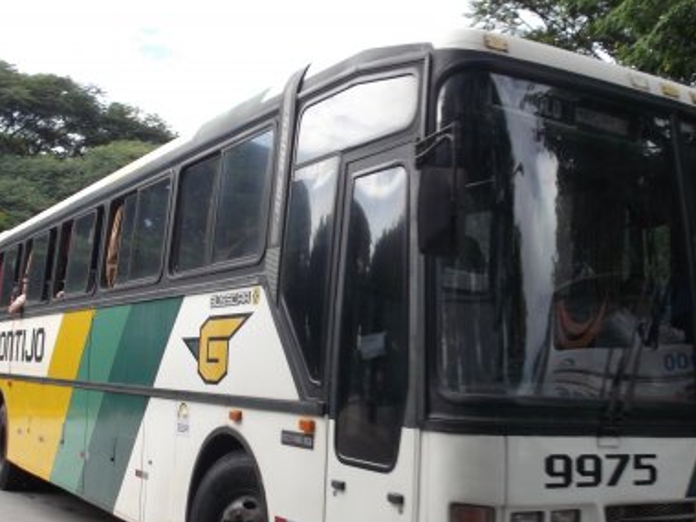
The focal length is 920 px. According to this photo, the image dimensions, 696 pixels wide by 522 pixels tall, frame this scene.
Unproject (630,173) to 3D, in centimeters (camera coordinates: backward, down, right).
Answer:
(-411, -40, 129)

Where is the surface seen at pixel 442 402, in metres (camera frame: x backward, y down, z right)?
(-3.52, 0.55, 0.37)

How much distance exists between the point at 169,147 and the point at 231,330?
216 centimetres

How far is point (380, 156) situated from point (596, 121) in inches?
39.2

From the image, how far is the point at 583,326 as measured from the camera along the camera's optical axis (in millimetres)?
3773

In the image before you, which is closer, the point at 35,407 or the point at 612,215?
the point at 612,215

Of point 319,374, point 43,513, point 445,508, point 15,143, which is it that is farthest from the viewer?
point 15,143

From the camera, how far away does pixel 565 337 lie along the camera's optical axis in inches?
146

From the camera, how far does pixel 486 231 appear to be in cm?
370

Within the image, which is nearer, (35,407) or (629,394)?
(629,394)

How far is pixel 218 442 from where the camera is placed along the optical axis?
18.1 feet

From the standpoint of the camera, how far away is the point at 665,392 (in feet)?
12.6

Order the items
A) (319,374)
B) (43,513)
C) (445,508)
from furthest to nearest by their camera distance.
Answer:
(43,513)
(319,374)
(445,508)

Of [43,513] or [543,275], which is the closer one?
[543,275]

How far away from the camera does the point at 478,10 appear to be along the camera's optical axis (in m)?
18.6

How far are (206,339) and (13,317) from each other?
5922mm

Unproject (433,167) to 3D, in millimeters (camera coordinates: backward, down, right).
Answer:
(-3610, -367, 337)

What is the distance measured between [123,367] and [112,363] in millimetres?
284

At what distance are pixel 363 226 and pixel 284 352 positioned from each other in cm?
90

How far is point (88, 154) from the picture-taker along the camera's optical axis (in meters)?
31.0

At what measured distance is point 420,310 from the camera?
3683 mm

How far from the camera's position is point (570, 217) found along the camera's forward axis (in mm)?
3893

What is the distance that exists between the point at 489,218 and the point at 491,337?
0.49 m
